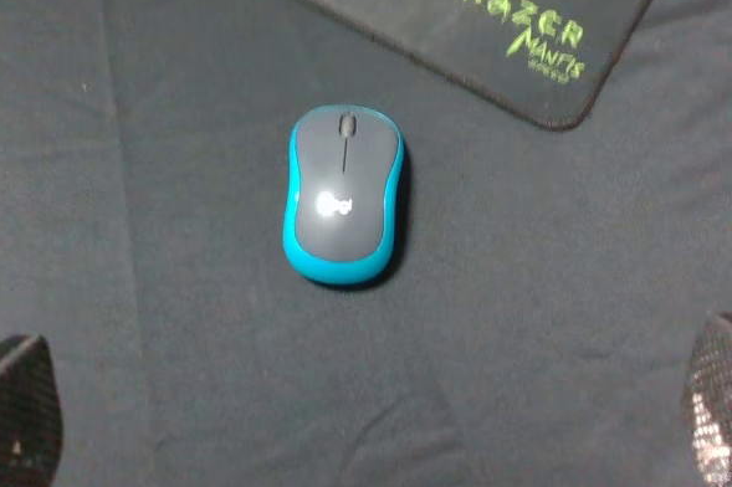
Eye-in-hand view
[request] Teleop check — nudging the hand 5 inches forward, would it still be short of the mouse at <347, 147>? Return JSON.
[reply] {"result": true}
